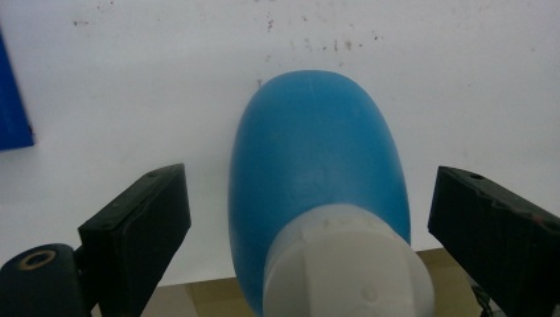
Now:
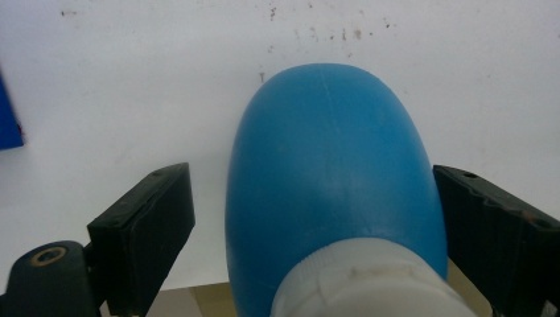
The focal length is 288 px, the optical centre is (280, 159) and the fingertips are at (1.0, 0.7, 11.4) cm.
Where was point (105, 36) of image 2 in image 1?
[113, 44]
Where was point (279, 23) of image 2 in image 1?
[276, 34]
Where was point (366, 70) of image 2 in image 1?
[348, 76]
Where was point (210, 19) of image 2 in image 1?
[212, 29]
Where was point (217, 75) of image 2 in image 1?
[217, 81]
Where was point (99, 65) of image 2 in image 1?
[107, 71]
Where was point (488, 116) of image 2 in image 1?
[469, 122]
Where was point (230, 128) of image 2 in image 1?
[229, 130]
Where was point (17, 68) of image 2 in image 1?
[31, 72]
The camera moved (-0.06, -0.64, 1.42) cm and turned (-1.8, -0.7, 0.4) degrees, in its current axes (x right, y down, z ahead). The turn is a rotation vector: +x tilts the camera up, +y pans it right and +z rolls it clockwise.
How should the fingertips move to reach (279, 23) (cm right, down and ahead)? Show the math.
Match in image 1: (276, 34)
Lens distortion: small
With the camera's turn undone = (276, 34) rotated by (1.8, 0.7, -0.4) degrees = (279, 23)
Disparity in x = 279 − 279 = 0 px, too small to triangulate
Depth ≈ 20.5 cm
Right of the camera = (x − centre x) × depth / focal length = (279 − 280) × 20.5 / 288 = -0.1 cm
Down from the camera = (y − centre y) × depth / focal length = (23 − 159) × 20.5 / 288 = -9.7 cm
Offset = (right, down, depth) − fingertips = (-0.1, -9.7, 20.5) − (1.0, 0.7, 11.4) = (-1.1, -10.4, 9.1) cm
Between the fingers? no
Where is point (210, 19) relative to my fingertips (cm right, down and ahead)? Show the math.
Match in image 1: (212, 29)
Lens distortion: small
With the camera's turn undone = (212, 29) rotated by (1.8, 0.7, -0.4) degrees = (214, 19)
Disparity in x = 214 − 210 = 4 px, too small to triangulate
Depth ≈ 20.3 cm
Right of the camera = (x − centre x) × depth / focal length = (210 − 280) × 20.3 / 288 = -4.9 cm
Down from the camera = (y − centre y) × depth / focal length = (19 − 159) × 20.3 / 288 = -9.9 cm
Offset = (right, down, depth) − fingertips = (-4.9, -9.9, 20.3) − (1.0, 0.7, 11.4) = (-5.9, -10.6, 8.9) cm
Between the fingers? no
